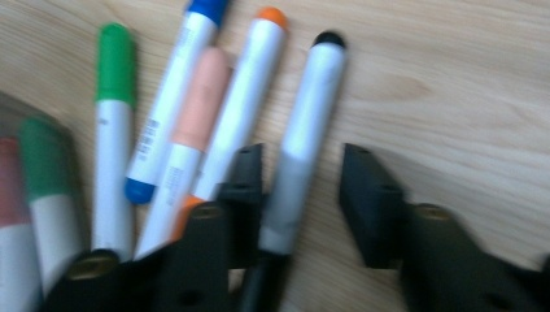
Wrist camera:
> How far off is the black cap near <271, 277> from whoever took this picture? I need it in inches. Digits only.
3.4
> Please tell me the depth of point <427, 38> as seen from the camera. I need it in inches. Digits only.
4.6
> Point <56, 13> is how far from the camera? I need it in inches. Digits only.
7.0
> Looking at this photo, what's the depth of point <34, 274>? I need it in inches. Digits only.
4.6
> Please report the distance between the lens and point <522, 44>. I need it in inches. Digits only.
4.2
